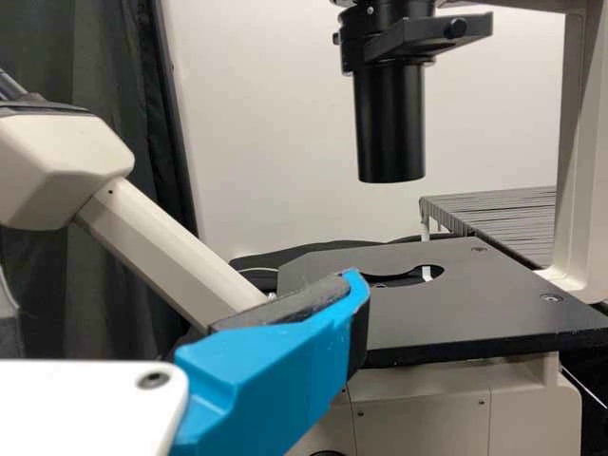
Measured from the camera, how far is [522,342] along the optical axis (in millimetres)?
221

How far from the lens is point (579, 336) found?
8.65 inches

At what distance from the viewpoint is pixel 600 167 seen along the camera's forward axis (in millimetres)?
339
